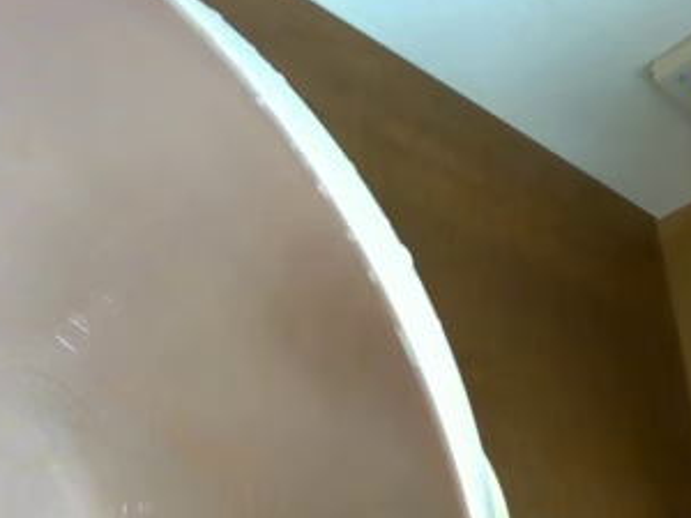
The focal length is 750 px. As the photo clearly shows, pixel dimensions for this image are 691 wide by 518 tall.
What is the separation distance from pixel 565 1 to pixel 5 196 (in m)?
0.570

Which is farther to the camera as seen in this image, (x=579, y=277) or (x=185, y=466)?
(x=579, y=277)

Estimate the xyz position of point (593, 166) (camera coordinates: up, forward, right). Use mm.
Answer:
(103, 802, 275)

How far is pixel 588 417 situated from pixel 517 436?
0.105 metres

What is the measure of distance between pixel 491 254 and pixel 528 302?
0.178 ft

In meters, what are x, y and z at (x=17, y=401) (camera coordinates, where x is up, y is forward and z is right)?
(-0.027, 0.151, -0.060)

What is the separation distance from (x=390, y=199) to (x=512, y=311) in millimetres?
143

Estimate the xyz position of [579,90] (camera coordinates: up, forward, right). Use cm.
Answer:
(16.3, 70.4, 22.6)

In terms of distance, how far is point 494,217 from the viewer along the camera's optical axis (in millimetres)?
665

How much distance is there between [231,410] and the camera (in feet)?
0.437

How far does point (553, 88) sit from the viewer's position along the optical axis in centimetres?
70.3

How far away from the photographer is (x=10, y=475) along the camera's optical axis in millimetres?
152

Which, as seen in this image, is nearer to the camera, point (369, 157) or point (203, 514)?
point (203, 514)

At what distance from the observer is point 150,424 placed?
0.141 meters

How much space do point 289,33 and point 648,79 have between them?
1.115 ft

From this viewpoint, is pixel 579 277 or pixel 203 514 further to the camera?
pixel 579 277

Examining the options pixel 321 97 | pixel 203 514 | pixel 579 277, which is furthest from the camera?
pixel 579 277

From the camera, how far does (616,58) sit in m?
0.667

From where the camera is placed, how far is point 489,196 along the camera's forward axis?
674mm

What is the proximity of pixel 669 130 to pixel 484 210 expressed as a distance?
24.7 centimetres

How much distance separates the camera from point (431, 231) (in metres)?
0.602

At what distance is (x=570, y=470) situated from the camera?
1.912 feet

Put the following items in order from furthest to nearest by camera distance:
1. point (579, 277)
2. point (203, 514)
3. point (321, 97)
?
1. point (579, 277)
2. point (321, 97)
3. point (203, 514)
